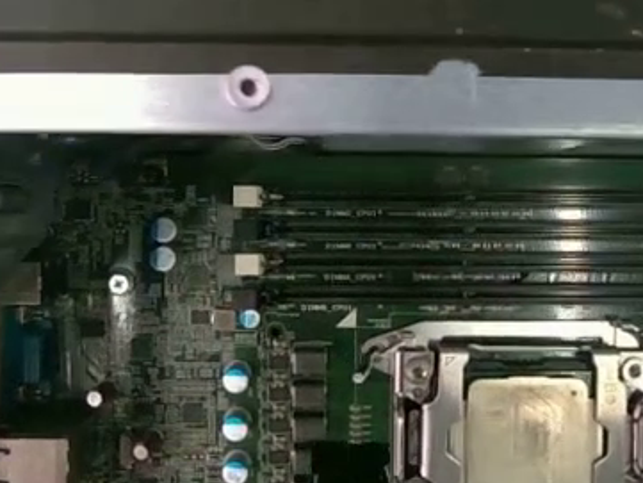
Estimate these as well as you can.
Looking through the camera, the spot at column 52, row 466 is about 7.8 in away.
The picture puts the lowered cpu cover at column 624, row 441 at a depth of 9.0 in.
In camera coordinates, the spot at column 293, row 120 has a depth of 3.1 in.
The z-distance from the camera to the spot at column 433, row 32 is 3.0 in.
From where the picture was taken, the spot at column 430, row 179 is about 8.9 in away.
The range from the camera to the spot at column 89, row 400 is 8.4 in.
